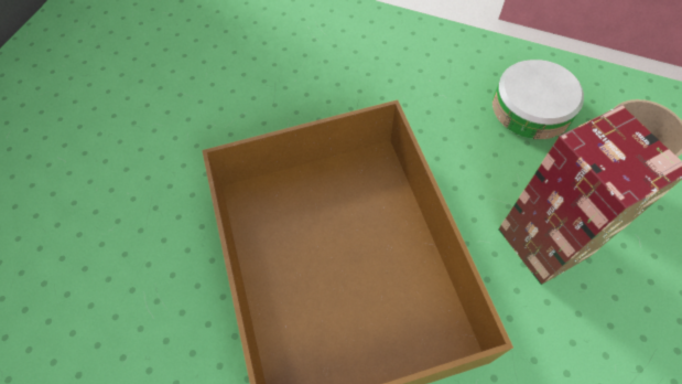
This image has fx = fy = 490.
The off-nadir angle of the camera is 29°.
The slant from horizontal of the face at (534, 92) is 0°.
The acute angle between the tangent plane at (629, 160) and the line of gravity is 90°.
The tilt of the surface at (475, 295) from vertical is 0°.
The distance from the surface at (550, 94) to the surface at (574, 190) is 19.2 cm.
